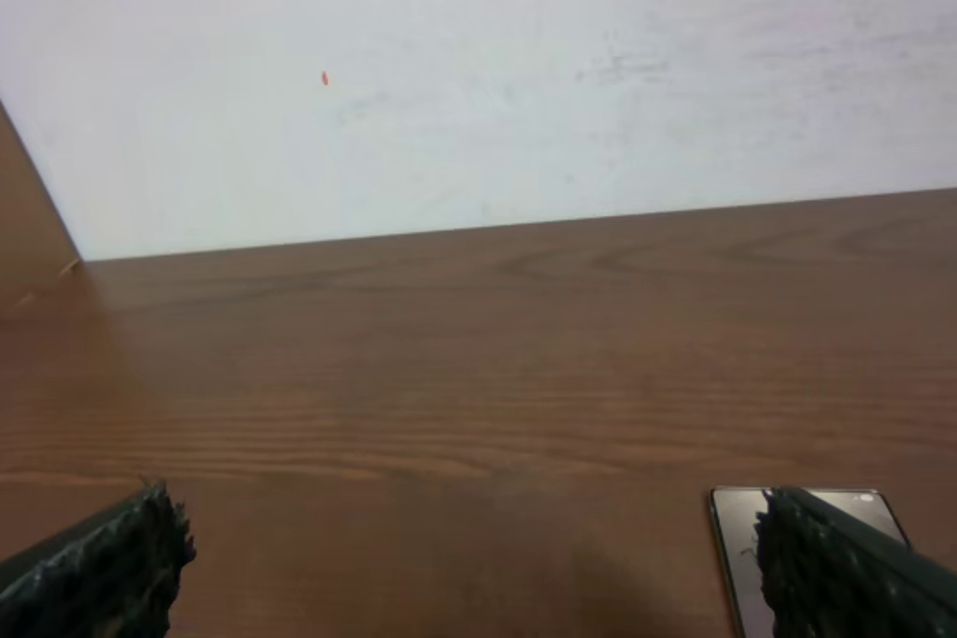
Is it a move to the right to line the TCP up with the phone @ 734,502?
yes
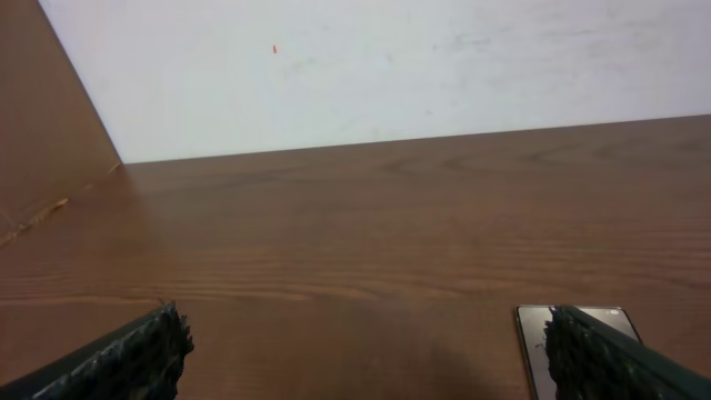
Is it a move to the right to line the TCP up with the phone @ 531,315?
yes
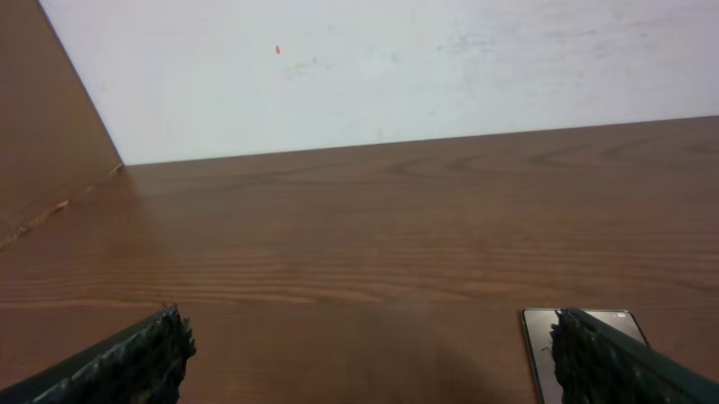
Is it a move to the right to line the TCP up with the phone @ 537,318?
yes
